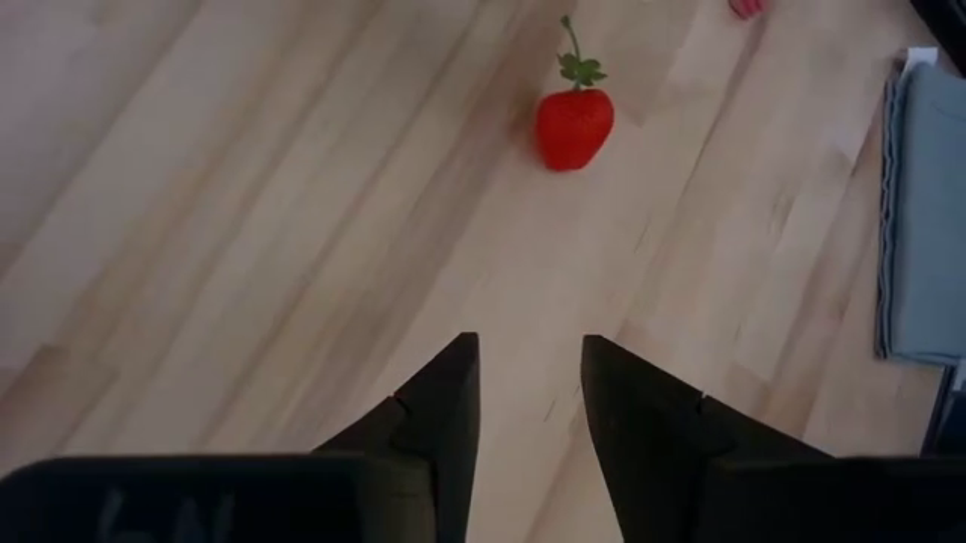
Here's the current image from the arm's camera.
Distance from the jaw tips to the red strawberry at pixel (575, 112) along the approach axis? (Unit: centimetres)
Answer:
16.0 cm from the fingertips.
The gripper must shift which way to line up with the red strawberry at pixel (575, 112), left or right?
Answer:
Confirmed: right.
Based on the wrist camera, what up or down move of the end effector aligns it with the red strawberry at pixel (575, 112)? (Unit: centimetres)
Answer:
Just 4.9 cm up.
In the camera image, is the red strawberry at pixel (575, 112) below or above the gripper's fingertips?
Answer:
The red strawberry at pixel (575, 112) appears above the gripper's fingertips in the camera image.
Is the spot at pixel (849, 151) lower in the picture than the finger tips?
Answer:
No.
